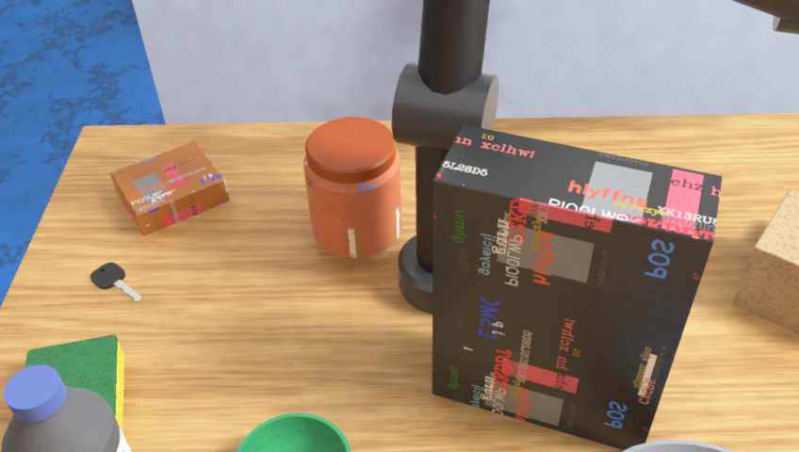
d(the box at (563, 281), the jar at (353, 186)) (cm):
23.5
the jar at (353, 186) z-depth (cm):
68.2
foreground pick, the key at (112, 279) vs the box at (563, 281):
box
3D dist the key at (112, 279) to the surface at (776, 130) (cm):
67.8
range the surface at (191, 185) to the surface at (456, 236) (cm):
35.7
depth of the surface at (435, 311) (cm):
56.6
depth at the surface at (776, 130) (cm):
86.4
